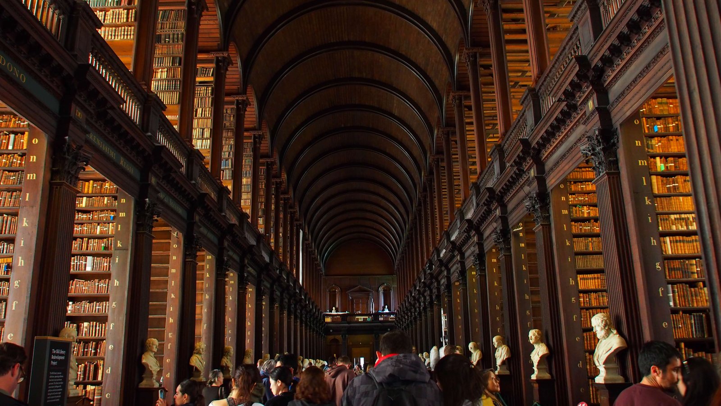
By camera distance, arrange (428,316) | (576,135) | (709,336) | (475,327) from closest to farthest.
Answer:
(709,336) → (576,135) → (475,327) → (428,316)

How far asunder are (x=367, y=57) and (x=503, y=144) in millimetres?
11057

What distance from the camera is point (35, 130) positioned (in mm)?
6242

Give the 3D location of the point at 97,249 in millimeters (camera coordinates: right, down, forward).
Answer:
(-4101, 720, 9055)

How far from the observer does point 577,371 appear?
8.08 metres

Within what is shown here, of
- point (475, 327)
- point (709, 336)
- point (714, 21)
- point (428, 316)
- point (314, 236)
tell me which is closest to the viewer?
point (714, 21)

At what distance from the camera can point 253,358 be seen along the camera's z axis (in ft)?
53.3

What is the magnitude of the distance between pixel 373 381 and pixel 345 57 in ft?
64.1

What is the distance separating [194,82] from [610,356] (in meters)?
8.89

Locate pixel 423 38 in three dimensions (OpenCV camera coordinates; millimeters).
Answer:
(1971, -5151, 18203)

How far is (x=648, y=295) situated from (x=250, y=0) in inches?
497

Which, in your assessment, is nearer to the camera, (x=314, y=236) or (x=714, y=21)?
(x=714, y=21)

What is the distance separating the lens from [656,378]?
11.8ft

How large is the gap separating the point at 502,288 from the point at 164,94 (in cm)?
791

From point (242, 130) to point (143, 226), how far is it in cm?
781

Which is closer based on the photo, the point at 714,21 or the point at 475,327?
the point at 714,21

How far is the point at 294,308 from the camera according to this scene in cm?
2592

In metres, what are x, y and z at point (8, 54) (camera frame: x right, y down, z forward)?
(-3.35, -1.42, 5.54)

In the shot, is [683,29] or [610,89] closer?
[683,29]

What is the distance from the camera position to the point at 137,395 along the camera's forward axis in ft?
27.5

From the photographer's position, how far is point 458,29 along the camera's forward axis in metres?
15.6

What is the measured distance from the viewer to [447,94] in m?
18.2

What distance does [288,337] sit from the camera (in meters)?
23.9
